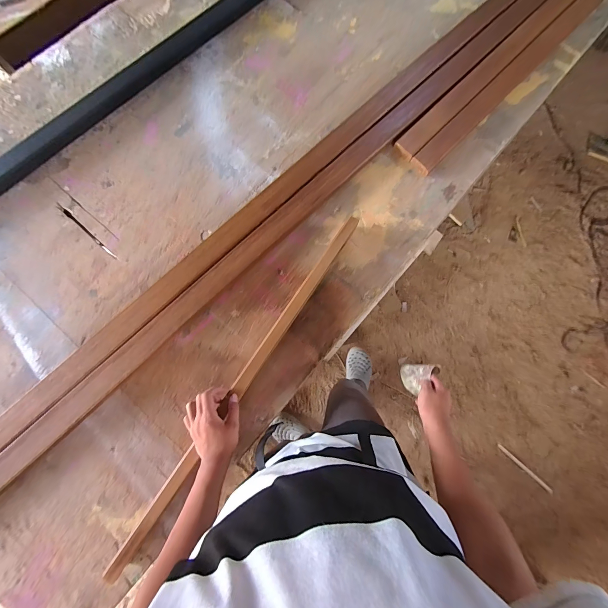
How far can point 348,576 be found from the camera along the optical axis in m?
0.23

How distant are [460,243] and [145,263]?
1.49 meters

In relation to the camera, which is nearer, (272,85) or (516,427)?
(272,85)

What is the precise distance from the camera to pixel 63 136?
821 millimetres

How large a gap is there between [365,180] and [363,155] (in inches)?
2.88

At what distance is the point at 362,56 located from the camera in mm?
926

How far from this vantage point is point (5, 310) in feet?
2.35

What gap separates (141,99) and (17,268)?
1.839 ft

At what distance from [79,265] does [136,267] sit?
0.468ft

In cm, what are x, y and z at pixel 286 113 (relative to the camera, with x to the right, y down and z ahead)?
(-5.0, -55.2, 87.3)

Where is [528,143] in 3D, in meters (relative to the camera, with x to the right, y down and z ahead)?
(1.273, -0.909, 1.707)

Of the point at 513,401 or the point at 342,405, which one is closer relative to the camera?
the point at 342,405

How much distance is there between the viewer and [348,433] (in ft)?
1.90

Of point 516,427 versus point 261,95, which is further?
point 516,427

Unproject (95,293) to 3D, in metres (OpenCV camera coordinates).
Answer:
(-0.518, -0.026, 0.748)

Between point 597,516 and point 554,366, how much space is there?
681 millimetres

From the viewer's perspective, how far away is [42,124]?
2.739ft

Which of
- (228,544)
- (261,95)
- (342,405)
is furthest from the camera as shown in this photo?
(261,95)

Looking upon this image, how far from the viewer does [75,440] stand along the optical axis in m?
0.67

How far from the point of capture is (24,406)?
0.66 metres

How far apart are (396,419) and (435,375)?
2.594 feet

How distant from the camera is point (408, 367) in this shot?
762mm

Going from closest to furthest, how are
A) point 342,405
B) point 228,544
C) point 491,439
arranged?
1. point 228,544
2. point 342,405
3. point 491,439
